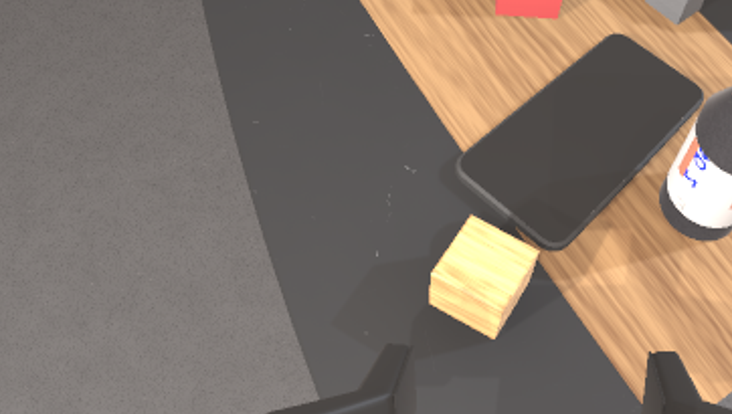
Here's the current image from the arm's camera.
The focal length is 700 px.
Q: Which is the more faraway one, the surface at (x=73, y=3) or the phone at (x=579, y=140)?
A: The surface at (x=73, y=3)
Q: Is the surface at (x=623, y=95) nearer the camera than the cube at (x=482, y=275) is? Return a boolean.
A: False
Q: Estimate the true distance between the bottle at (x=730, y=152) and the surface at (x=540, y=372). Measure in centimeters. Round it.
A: 14 centimeters
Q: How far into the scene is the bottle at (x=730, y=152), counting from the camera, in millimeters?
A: 281 millimeters
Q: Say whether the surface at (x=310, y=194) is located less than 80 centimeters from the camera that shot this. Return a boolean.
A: True
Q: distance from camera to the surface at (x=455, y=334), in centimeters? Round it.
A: 32 centimeters
